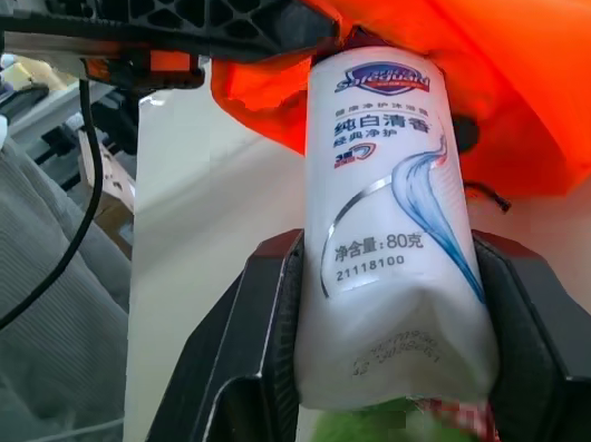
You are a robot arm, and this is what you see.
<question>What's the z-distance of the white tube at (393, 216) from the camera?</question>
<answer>7.8 cm</answer>
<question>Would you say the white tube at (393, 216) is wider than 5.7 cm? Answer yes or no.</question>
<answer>no</answer>
